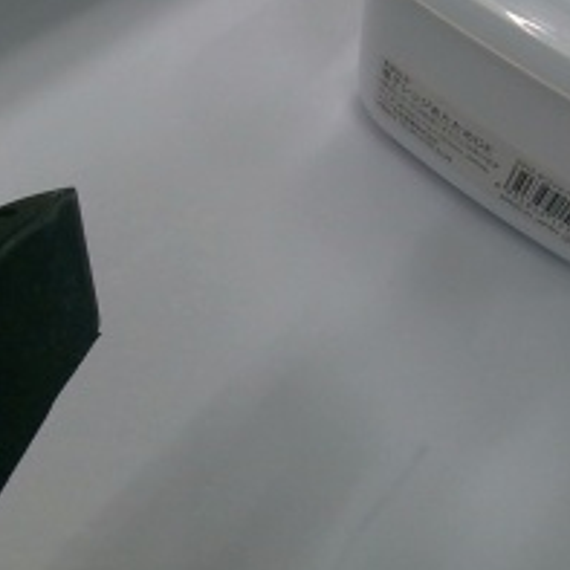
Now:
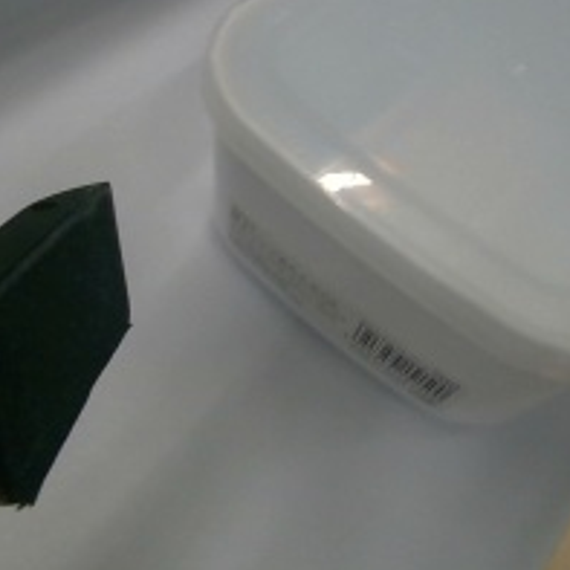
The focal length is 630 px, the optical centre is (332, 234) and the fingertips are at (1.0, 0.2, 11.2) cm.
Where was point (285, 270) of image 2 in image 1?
[436, 121]
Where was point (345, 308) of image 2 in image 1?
[501, 148]
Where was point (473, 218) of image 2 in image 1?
out of view
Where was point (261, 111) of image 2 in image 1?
out of view
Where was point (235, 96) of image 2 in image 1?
out of view
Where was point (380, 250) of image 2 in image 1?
[547, 59]
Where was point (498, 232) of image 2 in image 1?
out of view
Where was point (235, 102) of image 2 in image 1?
out of view
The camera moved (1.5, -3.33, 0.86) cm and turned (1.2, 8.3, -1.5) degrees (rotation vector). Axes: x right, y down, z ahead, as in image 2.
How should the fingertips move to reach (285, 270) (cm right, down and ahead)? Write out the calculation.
Same point in image 1: (436, 121)
Lens distortion: small
With the camera's turn undone = (436, 121) rotated by (-1.2, -8.3, 1.5) degrees = (346, 138)
Disparity in y = 138 - 270 = -132 px
Pixels from centre = 138 - 234 = -96 px
Depth = (focal length × move down - pixels from centre × move ahead) / disparity = (630 × (-3.33) - (-96) × 0.86) / (-132) = (-2097.9 - (-82.56)) / (-132) = -2015.34 / (-132) = 15.3 cm
Right of the camera = (x - centre x) × depth / focal length = (285 - 332) × 15.3 / 630 = -1.1 cm
Down from the camera = (y - centre y) × depth / focal length = (270 - 234) × 15.3 / 630 = 0.9 cm
Offset = (right, down, depth) - fingertips = (-1.1, 0.9, 15.3) - (1.0, 0.2, 11.2) = (-2.1, 0.7, 4.1) cm
Between the fingers? no
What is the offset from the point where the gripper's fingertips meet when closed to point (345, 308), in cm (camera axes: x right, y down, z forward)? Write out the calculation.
Same point in image 1: (501, 148)
Lens distortion: small
With the camera's turn undone = (501, 148) rotated by (-1.2, -8.3, 1.5) degrees = (408, 167)
Disparity in y = 167 - 308 = -141 px
Pixels from centre = 167 - 234 = -67 px
Depth = (focal length × move down - pixels from centre × move ahead) / disparity = (630 × (-3.33) - (-67) × 0.86) / (-141) = (-2097.9 - (-57.62)) / (-141) = -2040.28 / (-141) = 14.5 cm
Right of the camera = (x - centre x) × depth / focal length = (345 - 332) × 14.5 / 630 = 0.3 cm
Down from the camera = (y - centre y) × depth / focal length = (308 - 234) × 14.5 / 630 = 1.7 cm
Offset = (right, down, depth) - fingertips = (0.3, 1.7, 14.5) - (1.0, 0.2, 11.2) = (-0.7, 1.5, 3.3) cm
Between the fingers? no
